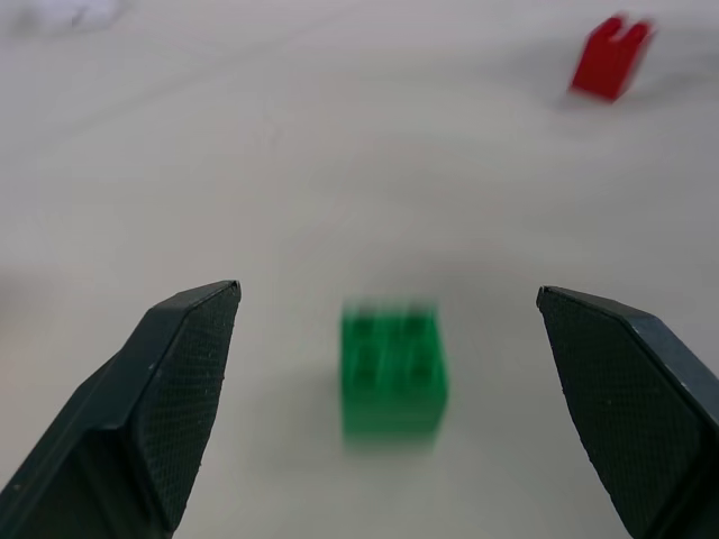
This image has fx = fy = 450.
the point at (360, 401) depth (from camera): 0.12 meters
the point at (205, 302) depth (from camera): 0.08 meters
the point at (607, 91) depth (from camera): 0.28 meters
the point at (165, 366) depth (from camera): 0.06 meters
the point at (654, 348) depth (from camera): 0.07 meters
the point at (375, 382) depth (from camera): 0.13 meters
